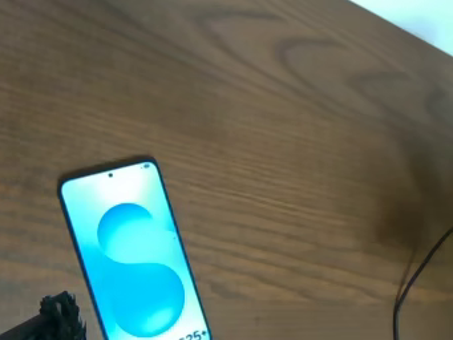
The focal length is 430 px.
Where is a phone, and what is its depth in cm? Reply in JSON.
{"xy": [125, 235], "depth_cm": 31.9}
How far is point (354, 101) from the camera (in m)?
0.491
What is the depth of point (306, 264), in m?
0.417
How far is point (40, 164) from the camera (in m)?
0.302
